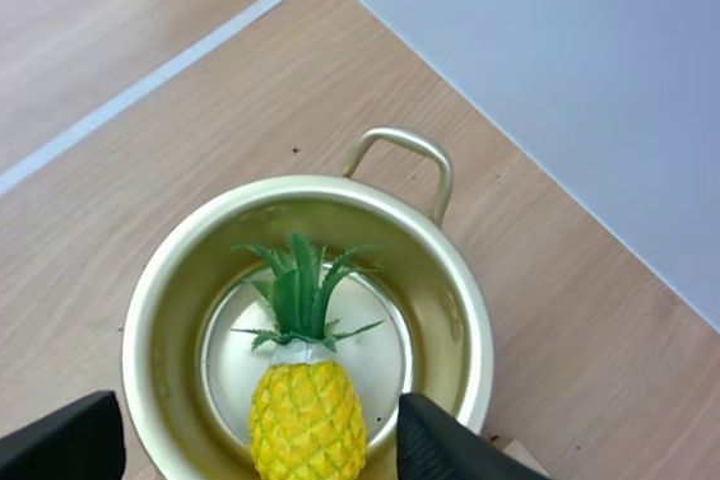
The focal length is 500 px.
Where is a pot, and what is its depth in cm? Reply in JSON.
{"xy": [191, 371], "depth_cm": 26.9}
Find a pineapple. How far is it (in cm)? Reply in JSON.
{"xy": [307, 427], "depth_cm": 22.1}
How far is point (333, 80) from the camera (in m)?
0.34
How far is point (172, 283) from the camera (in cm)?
23.3
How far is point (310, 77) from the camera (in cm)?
34.2
